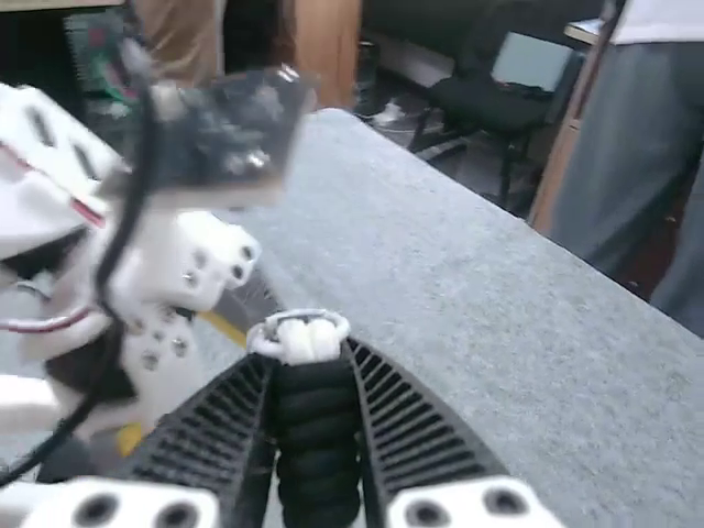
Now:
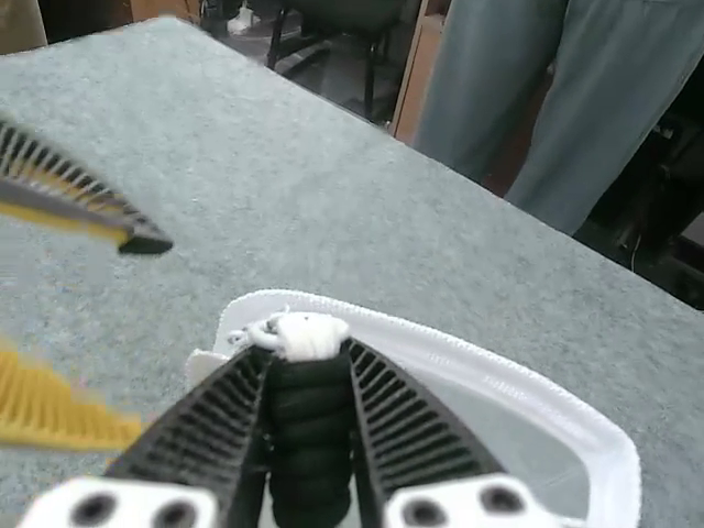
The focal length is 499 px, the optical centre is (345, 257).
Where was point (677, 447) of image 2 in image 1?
out of view
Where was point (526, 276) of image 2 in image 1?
[679, 393]
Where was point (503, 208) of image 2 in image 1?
[655, 317]
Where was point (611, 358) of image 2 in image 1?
out of view
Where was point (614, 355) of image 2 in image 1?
out of view
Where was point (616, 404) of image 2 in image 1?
out of view
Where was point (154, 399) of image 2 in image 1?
hidden
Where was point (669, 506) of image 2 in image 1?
out of view
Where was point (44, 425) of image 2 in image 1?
hidden
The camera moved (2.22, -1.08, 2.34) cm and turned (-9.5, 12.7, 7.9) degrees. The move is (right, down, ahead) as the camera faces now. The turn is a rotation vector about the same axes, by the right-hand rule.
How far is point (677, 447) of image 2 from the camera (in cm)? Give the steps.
In image 1: out of view, so can't triangulate
Estimated depth ≈ 37.4 cm
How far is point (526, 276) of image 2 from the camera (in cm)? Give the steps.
In image 1: (679, 393)
Lens distortion: small
Corrected for the turn = (679, 393) rotated by (9.5, -12.7, -7.9) degrees = (540, 264)
Parallax in x = 540 - 526 = 14 px
Pixels from centre = 540 - 345 = 195 px
Depth = (focal length · move right - pixels from centre · move ahead) / parallax = (499 · 2.22 - 195 · 2.34) / 14 = (1107.78 - 456.3) / 14 = 651.48 / 14 = 46.5 cm
